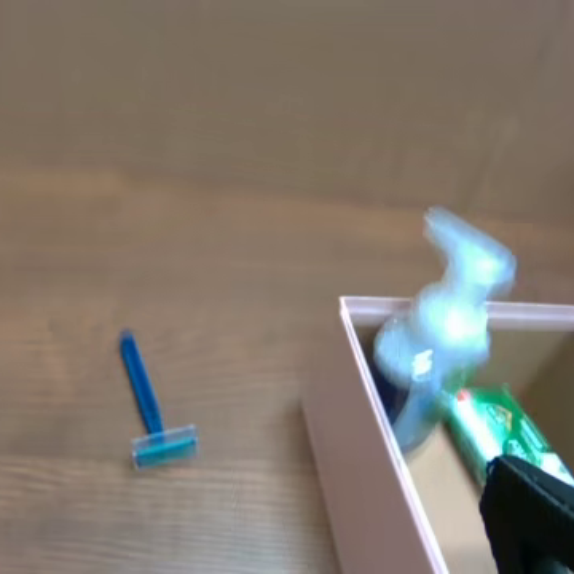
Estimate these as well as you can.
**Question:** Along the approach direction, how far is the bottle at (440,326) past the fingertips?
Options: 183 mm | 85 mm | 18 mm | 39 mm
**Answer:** 183 mm

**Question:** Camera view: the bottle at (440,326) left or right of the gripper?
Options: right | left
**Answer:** right

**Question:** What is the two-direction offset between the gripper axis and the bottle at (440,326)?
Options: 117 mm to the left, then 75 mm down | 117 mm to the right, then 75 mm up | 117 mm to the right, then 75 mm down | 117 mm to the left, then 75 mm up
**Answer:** 117 mm to the right, then 75 mm down

